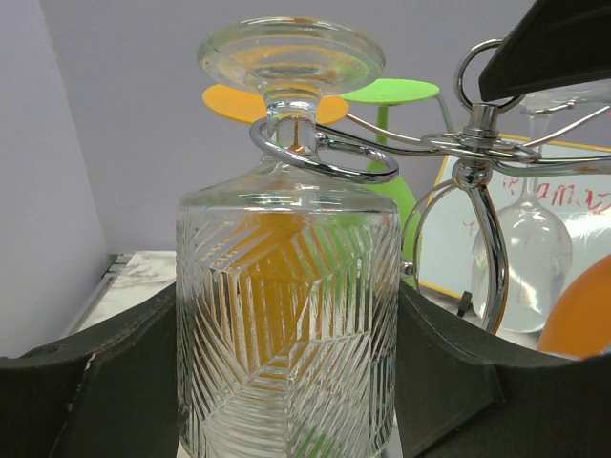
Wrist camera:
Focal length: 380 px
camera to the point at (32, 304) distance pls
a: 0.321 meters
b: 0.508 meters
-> b
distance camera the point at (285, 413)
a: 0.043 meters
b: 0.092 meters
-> b
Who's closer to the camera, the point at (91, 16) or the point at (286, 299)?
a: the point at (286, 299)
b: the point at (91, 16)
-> a
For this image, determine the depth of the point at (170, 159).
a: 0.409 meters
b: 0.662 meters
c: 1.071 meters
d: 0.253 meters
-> b
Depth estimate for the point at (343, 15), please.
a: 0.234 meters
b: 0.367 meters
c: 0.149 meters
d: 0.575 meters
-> d
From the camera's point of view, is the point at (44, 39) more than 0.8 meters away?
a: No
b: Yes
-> a
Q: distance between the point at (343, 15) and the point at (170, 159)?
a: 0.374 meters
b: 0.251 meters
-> a
